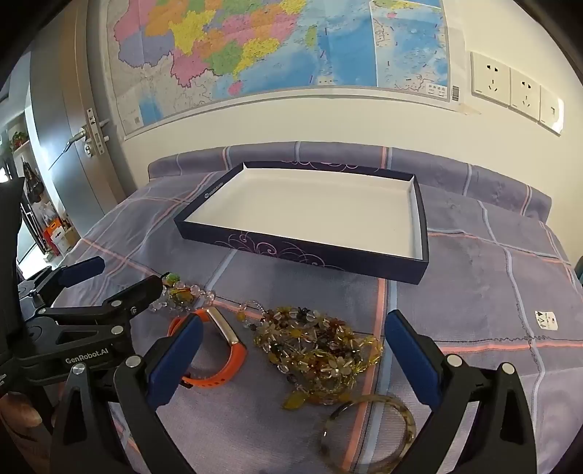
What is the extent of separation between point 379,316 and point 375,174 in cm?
22.6

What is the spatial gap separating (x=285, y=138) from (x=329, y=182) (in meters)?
0.16

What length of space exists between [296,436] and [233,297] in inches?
5.26

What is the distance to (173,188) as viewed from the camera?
1.349ft

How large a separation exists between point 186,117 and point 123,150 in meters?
0.38

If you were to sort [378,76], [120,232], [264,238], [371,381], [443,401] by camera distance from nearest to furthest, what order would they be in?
1. [443,401]
2. [371,381]
3. [264,238]
4. [378,76]
5. [120,232]

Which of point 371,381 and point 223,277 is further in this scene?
point 223,277

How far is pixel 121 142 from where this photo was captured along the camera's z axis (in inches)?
21.58

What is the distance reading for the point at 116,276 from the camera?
23.6 cm

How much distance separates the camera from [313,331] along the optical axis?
0.15 meters

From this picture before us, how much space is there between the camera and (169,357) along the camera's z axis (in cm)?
6.8

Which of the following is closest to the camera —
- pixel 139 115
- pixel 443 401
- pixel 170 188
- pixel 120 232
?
pixel 443 401

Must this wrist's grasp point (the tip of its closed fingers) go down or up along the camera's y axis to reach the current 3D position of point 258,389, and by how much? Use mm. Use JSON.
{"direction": "down", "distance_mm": 61}

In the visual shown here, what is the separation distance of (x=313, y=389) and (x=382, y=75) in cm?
43.4

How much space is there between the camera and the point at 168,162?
1.688ft

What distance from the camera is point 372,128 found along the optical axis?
13.39 inches

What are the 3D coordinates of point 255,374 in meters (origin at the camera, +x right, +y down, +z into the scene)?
(-0.028, 0.089, 0.145)

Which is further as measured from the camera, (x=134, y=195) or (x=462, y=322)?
(x=134, y=195)

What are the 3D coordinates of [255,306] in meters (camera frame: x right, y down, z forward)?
(-0.033, 0.047, 0.192)

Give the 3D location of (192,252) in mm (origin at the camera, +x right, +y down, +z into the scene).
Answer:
(-123, 0, 257)

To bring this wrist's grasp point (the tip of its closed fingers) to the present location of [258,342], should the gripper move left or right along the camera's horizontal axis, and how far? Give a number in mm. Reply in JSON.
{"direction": "left", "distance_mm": 27}

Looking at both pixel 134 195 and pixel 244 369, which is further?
pixel 134 195

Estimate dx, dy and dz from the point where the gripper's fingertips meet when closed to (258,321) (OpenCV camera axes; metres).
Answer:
(-0.029, 0.021, 0.051)

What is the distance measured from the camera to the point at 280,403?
0.13 metres

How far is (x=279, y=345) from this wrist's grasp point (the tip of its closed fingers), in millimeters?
33

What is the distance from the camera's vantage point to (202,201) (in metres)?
0.31

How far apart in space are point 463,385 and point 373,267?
0.15 meters
